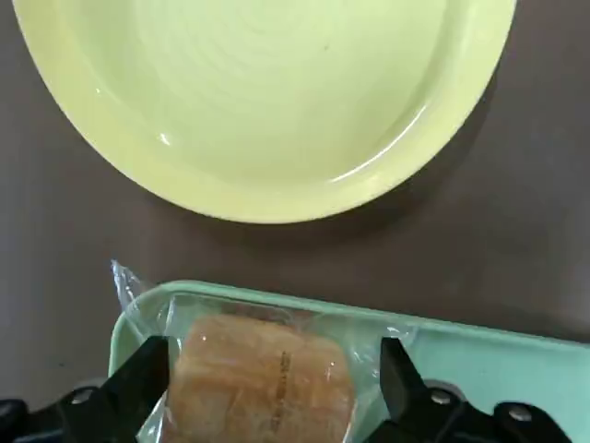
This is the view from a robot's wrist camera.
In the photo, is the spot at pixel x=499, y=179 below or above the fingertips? above
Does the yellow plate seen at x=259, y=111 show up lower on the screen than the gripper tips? no
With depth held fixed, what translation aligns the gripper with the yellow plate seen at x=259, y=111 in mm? 8 to the left / 100 up
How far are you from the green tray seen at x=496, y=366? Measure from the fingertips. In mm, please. 114
